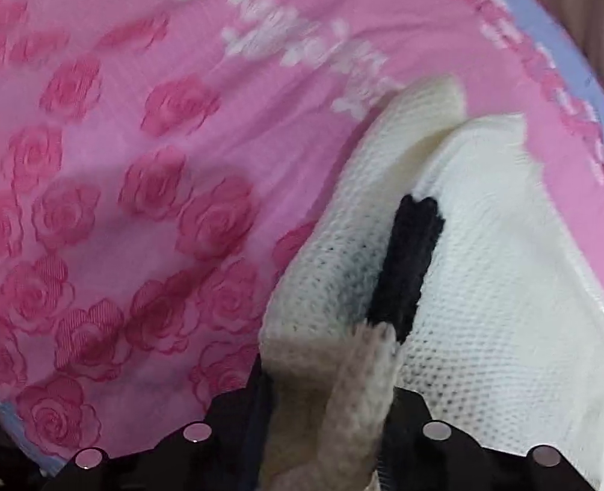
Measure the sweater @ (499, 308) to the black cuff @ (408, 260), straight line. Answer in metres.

0.094 m.

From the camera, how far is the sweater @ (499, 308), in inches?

6.6 in.

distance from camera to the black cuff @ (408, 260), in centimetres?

10.9 cm.

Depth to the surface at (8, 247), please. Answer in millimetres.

119 mm.

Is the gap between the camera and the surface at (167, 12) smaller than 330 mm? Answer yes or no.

Yes.

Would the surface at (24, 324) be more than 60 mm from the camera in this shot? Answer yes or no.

Yes.

